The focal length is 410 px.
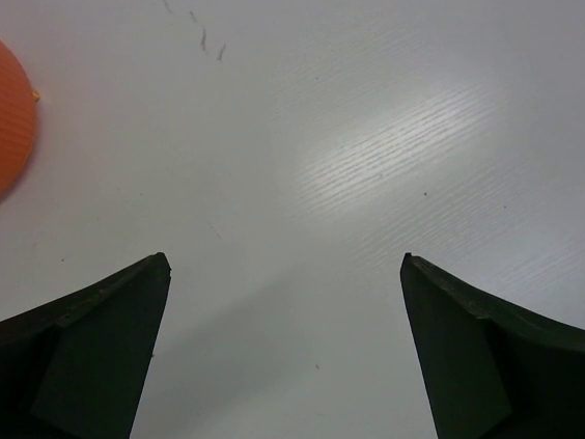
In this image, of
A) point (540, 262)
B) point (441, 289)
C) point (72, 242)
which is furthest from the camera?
point (540, 262)

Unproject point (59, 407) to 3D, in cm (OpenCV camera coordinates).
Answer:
(-4.8, 3.9, 8.4)

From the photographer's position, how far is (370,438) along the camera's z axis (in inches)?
12.74

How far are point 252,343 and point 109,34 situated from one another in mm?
266

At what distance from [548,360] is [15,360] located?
8.9 cm

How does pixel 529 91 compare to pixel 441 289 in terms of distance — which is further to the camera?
pixel 529 91

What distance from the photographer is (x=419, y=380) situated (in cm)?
32.6

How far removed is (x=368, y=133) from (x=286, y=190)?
0.266ft

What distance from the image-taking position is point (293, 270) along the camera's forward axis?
1.057 ft

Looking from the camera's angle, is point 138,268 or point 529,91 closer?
point 138,268

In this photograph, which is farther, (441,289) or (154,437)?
(154,437)

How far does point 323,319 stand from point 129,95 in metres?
0.232

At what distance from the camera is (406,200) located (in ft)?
1.076

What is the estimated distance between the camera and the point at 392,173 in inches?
12.91

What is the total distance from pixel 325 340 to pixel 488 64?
0.870 ft

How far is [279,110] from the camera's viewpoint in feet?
1.063

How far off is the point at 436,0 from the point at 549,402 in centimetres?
35.2

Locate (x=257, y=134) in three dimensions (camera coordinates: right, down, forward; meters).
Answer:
(-0.028, -0.067, 0.323)

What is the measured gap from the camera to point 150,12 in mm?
319

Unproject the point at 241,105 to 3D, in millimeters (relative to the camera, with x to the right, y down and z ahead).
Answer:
(-41, -91, 322)

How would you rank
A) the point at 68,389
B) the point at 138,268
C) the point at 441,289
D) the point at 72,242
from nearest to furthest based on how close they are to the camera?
the point at 68,389, the point at 441,289, the point at 138,268, the point at 72,242

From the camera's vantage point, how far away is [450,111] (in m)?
0.331

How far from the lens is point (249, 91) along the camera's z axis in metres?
0.323
